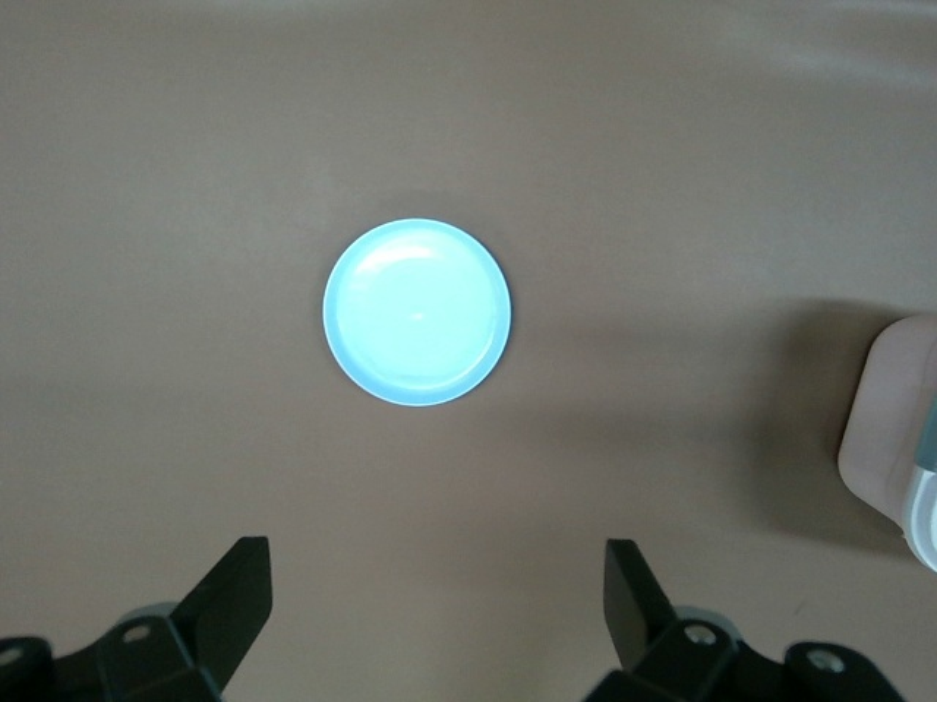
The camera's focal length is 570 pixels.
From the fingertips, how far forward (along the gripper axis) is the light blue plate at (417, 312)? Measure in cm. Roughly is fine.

42 cm.

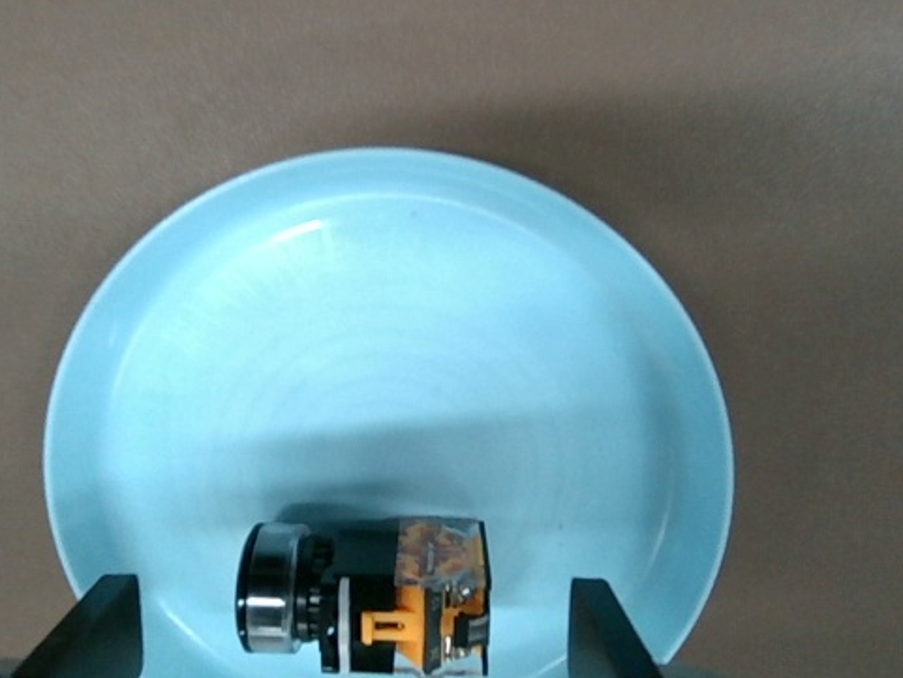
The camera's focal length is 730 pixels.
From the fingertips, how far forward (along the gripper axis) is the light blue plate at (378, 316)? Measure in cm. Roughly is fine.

4 cm.

